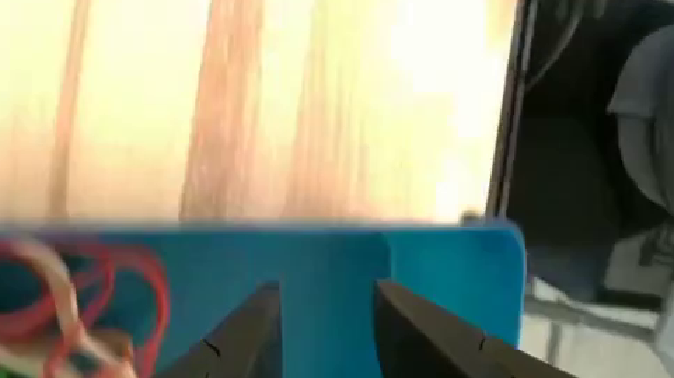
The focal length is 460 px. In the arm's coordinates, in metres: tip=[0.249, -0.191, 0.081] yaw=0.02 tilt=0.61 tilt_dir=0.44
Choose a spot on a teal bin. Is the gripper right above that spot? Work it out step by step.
Teal bin: pixel (457, 265)
Where the gripper would land: (194, 243)
Error right in the image ≈ 0.099 m
Error up in the image ≈ -0.013 m
Image right, in the arm's axes = (cos(yaw), sin(yaw)) = (cos(0.02), sin(0.02)) = (1.000, 0.020)
Image up, in the arm's axes = (-sin(yaw), cos(yaw)) = (-0.020, 1.000)
Move = error right · image right + error up · image up = 0.099 · (1.000, 0.020) + (-0.013) · (-0.020, 1.000) = (0.099, -0.011) m
Target = tip + move = (0.249, -0.191) + (0.099, -0.011) = (0.348, -0.202) m
Distance to move = √(0.099² + (-0.011)²) = 0.100 m
Lined up (within 0.02 m)? 0.100 ≥ 0.02, so no
